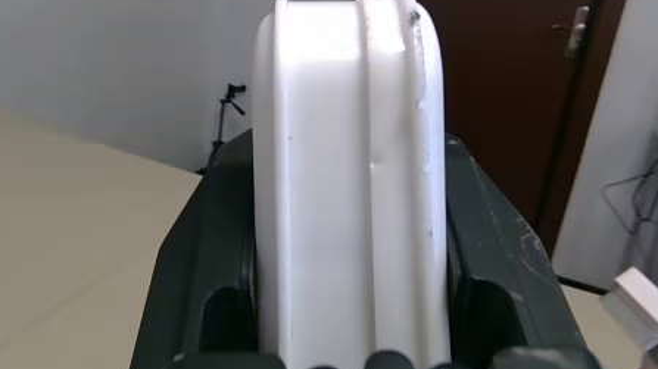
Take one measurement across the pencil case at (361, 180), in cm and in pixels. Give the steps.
Actual size ≈ 2.7 cm
Edges: (255, 184), (443, 178)
Apparent size = √((443 - 255)² + (184 - 178)²) = 188 px
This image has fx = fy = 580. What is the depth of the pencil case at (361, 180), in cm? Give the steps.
Depth = focal length · actual size / apparent size = 580 · 2.7 / 188 = 8.3 cm
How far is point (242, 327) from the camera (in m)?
0.081
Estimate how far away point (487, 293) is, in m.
0.076
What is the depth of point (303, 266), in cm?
8.2
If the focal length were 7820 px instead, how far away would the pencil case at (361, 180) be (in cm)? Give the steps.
Depth = focal length · actual size / apparent size = 7820 · 2.7 / 188 = 112.3 cm
